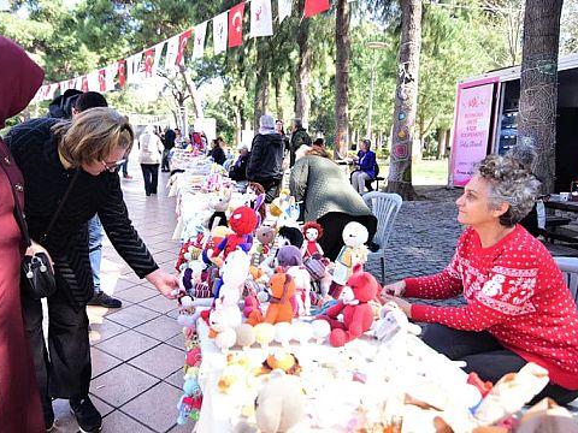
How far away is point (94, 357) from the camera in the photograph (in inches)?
102

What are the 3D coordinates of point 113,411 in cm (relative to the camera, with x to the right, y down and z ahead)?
(-91, 102, 210)

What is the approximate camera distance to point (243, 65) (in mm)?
14950

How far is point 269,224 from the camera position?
2270mm

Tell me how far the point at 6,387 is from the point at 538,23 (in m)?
6.52

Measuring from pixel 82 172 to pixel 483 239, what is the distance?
1630mm

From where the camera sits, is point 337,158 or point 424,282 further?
point 337,158

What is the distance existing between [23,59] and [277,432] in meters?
1.25

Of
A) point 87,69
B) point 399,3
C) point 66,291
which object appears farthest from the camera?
point 87,69

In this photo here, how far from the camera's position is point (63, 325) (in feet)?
6.02

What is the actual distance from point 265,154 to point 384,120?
1021 inches

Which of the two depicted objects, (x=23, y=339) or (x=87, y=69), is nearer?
(x=23, y=339)

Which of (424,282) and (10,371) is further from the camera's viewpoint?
(424,282)

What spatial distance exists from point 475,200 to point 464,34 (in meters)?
18.1

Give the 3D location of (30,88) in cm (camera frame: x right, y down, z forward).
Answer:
(-81, -40, 124)

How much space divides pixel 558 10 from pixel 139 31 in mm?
14318

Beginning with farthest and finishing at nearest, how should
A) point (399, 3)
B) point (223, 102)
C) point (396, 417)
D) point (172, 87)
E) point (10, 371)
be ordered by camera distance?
point (223, 102)
point (172, 87)
point (399, 3)
point (10, 371)
point (396, 417)

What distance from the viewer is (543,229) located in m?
4.82

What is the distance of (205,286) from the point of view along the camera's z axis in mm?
1777

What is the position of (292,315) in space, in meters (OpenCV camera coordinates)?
(0.01, 0.32, 1.36)

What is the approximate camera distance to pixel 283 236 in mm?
2248

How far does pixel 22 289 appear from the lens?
1465 millimetres

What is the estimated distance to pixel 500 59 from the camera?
2009cm
